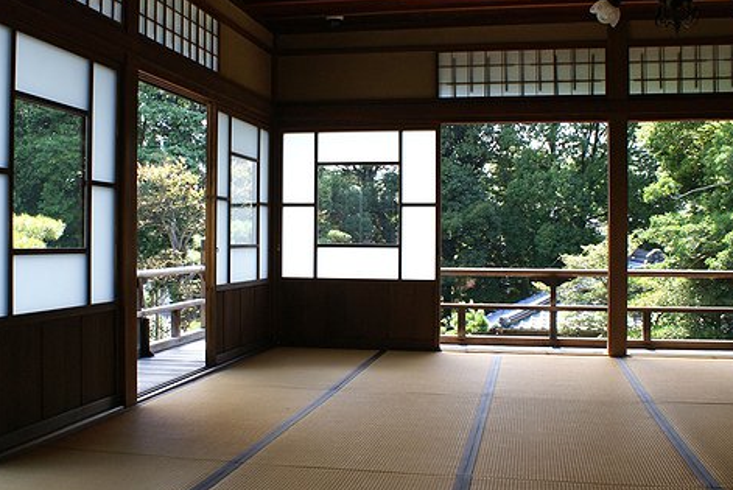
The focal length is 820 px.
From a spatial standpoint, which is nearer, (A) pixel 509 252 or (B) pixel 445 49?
(B) pixel 445 49

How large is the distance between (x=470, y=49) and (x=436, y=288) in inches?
89.6

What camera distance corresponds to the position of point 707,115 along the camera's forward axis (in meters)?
7.48

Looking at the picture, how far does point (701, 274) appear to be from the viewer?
8.01 m

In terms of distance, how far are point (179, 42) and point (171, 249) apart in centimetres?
673

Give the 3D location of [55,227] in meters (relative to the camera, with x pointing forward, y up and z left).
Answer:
(4.39, 0.09, 1.71)

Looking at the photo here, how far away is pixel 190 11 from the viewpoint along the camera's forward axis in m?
6.15

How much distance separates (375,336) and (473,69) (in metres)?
2.71

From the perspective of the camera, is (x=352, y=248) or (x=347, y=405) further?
(x=352, y=248)

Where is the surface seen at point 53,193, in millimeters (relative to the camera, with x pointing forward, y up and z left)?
(4411, 282, 1722)

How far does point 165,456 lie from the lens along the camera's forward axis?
3.90 metres

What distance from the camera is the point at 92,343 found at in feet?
15.5

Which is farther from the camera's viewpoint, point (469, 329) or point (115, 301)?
point (469, 329)

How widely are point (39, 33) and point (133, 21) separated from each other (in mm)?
1033

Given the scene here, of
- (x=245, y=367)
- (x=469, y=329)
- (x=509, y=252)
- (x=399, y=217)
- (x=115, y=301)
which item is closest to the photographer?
(x=115, y=301)

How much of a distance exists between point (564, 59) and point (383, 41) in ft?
5.56

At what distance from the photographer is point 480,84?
7.76 meters

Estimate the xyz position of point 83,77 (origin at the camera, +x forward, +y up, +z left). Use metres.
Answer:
(4.57, 0.96, 1.62)

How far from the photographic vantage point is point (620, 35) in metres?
7.51

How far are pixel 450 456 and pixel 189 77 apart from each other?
11.3 feet

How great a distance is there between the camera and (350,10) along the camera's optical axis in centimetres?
739

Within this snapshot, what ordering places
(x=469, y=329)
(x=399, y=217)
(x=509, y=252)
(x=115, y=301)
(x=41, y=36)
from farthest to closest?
(x=509, y=252) → (x=469, y=329) → (x=399, y=217) → (x=115, y=301) → (x=41, y=36)

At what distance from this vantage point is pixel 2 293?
3.90 metres
